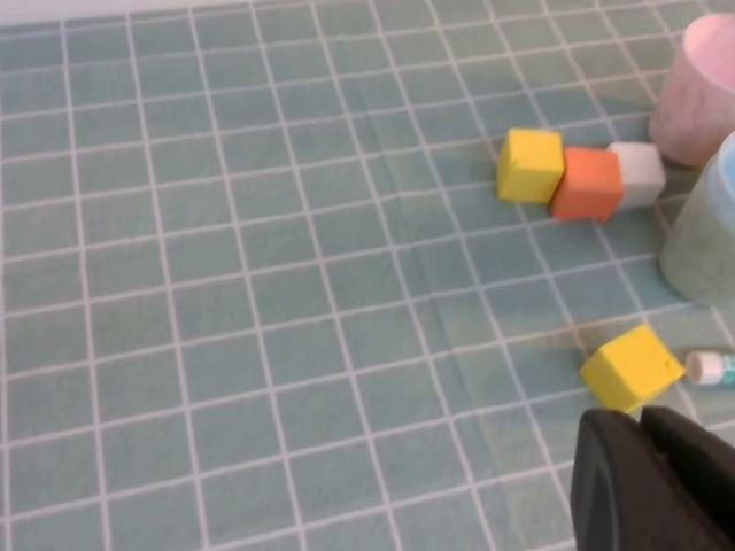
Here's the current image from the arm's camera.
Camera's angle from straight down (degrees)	31°
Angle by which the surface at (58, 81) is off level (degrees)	0°
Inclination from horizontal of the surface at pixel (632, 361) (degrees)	1°
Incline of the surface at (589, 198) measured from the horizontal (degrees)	89°
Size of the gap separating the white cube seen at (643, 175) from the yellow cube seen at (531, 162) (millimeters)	37 millimeters
